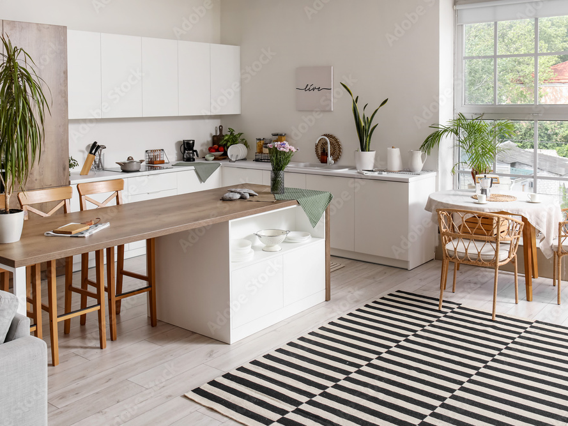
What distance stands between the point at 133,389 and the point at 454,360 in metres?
1.89

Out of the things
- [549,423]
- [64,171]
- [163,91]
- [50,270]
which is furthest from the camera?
[163,91]

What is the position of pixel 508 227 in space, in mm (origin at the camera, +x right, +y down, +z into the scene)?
(1636, 102, 4224)

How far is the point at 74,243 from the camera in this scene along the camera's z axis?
2906 millimetres

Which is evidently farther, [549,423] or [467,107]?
[467,107]

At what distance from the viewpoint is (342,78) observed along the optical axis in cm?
615

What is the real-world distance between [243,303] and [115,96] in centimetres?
294

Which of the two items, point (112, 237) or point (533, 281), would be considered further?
point (533, 281)

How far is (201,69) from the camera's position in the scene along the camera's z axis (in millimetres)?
6514

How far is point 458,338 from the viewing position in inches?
151

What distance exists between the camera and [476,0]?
547 cm

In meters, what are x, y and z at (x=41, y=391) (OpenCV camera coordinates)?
(-0.95, 0.70, 2.26)

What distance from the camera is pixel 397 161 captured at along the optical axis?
5709 mm

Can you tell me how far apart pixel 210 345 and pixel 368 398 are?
1.16 meters

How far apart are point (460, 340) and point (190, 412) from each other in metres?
1.88

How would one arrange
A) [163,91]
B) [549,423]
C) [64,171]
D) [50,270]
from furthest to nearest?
1. [163,91]
2. [64,171]
3. [50,270]
4. [549,423]

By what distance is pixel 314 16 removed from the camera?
6.28 meters

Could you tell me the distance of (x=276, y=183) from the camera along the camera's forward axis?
4.30 metres

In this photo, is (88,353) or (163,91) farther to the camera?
(163,91)

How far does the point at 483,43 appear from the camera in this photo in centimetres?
553

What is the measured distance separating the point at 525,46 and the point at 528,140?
85 centimetres

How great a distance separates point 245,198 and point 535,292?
255cm

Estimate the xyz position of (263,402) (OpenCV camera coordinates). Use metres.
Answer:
(-0.11, 0.98, 3.00)
